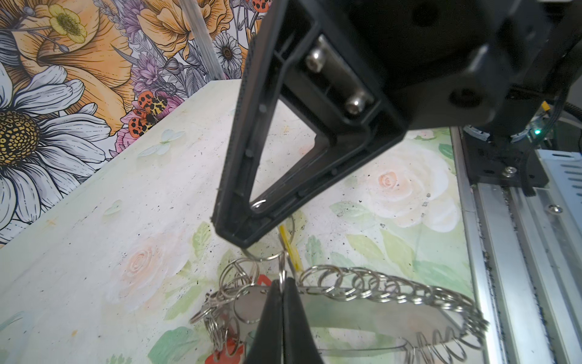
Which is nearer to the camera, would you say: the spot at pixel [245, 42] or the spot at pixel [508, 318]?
The spot at pixel [508, 318].
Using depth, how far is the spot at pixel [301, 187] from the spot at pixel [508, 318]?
About 233 mm.
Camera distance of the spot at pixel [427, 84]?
Depth: 61 mm.
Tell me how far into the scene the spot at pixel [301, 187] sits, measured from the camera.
81 mm.
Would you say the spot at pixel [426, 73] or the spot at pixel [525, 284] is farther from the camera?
Probably the spot at pixel [525, 284].
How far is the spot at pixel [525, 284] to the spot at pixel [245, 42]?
That's roughly 808 mm.
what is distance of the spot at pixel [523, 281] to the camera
Roughly 189 mm.
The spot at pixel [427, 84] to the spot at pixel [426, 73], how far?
Close to 3 mm.
